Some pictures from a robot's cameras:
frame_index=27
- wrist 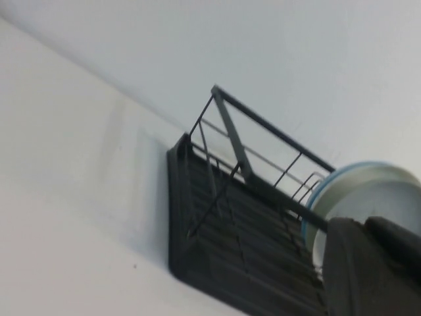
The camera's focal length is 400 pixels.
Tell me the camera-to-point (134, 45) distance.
~73.3 cm
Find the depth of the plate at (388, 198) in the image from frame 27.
~56.4 cm
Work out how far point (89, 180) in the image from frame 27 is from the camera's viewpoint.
~48.1 cm
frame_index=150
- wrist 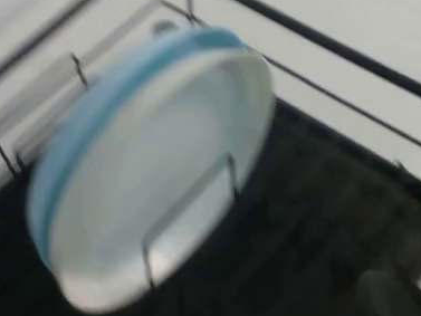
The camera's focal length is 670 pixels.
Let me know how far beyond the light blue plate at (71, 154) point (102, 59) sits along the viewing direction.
~25.4 cm
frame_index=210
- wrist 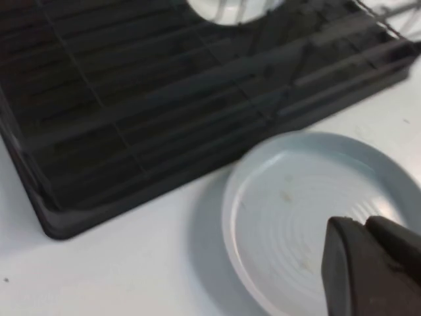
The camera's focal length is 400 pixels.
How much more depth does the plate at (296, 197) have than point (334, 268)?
~26.7 cm
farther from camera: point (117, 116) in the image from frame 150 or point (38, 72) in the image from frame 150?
Point (38, 72) in the image from frame 150
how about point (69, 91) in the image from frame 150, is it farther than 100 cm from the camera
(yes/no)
No
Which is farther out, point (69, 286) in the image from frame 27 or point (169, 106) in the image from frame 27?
Point (169, 106) in the image from frame 27
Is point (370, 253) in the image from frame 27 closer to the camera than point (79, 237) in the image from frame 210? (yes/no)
Yes
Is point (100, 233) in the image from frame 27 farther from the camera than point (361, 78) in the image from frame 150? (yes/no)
No
